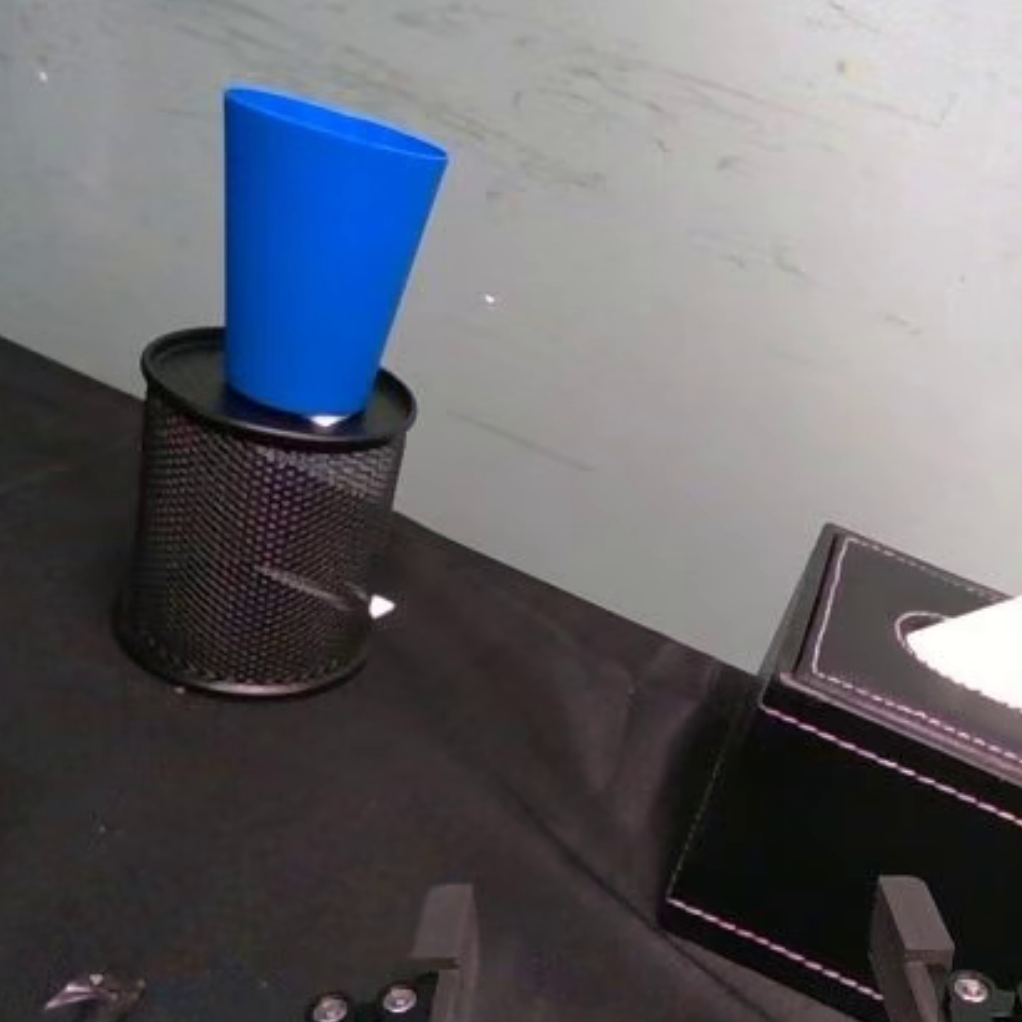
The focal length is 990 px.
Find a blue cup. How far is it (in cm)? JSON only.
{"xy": [332, 190], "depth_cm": 26.0}
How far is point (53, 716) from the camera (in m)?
0.29
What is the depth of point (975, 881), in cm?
25.8
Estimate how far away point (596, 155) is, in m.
0.64
